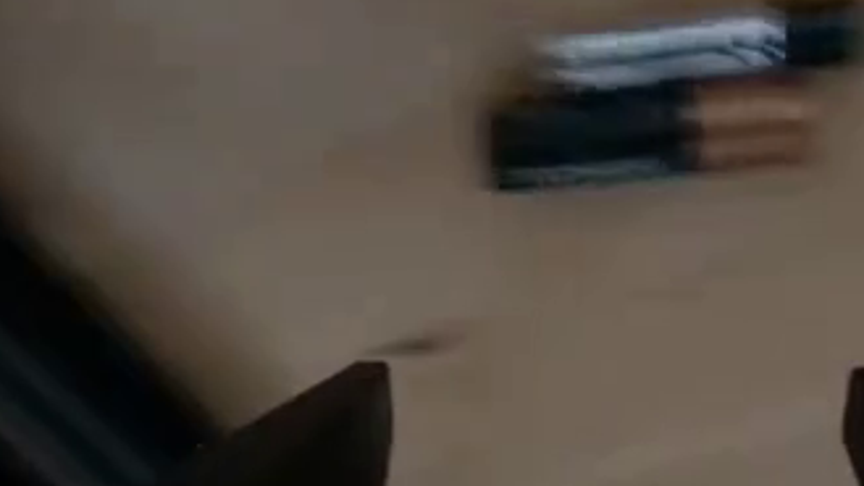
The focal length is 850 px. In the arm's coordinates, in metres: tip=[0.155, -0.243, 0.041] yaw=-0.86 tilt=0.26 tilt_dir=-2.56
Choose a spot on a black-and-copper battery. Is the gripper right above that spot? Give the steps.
Black-and-copper battery: pixel (665, 130)
Where the gripper would land: (607, 209)
Offset right in the image ≈ 0.008 m
Offset up in the image ≈ 0.018 m
Image right, in the arm's axes = (cos(yaw), sin(yaw)) = (cos(-0.86), sin(-0.86)) = (0.652, -0.758)
Image up, in the arm's axes = (-sin(yaw), cos(yaw)) = (0.758, 0.652)
Move = offset right × image right + offset up × image up = 0.008 × (0.652, -0.758) + 0.018 × (0.758, 0.652) = (0.019, 0.006) m
New position = tip + move = (0.155, -0.243) + (0.019, 0.006) = (0.174, -0.237) m
Length of the move = √(0.019² + 0.006²) = 0.01992 m
Lined up (within 0.02 m)? 0.01992 < 0.02, so yes
